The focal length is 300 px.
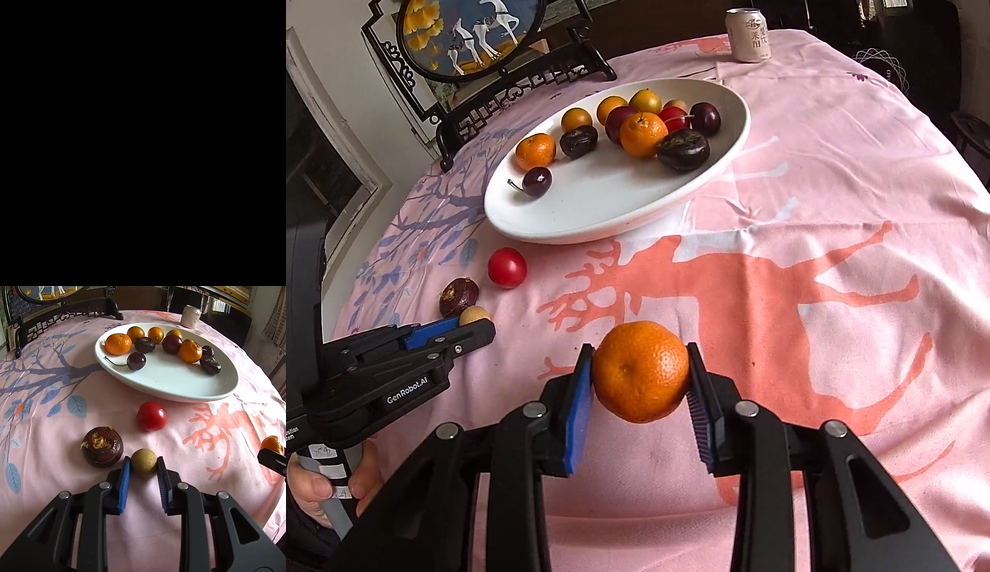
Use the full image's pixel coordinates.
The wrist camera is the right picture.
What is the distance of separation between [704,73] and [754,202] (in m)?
0.294

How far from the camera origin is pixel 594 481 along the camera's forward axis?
128 millimetres

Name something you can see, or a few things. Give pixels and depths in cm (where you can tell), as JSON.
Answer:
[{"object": "mandarin", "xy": [640, 370], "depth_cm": 9.8}, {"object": "drink can", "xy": [749, 35], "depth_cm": 31.1}, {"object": "black stand", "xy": [472, 13]}]

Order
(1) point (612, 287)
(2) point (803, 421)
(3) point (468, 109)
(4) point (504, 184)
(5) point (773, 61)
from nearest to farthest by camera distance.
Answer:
(2) point (803, 421), (1) point (612, 287), (4) point (504, 184), (5) point (773, 61), (3) point (468, 109)

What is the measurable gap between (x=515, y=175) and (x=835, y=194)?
302 mm

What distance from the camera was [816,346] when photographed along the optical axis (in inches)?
5.04

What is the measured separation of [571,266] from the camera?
0.214 meters

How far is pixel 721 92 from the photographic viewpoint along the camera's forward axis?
0.242m

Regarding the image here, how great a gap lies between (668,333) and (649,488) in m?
0.078

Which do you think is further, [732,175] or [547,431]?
[732,175]

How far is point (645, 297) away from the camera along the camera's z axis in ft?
0.590

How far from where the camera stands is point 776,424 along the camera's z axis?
0.067 meters

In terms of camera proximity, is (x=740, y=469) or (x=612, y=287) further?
(x=612, y=287)

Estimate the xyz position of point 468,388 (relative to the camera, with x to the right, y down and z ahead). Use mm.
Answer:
(-120, 73, 183)

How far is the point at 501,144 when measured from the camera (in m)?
0.421

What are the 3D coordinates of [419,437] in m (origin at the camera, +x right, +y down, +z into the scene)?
(-0.169, 0.118, 0.167)

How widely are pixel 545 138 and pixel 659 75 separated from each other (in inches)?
9.68

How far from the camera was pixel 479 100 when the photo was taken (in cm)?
46.9
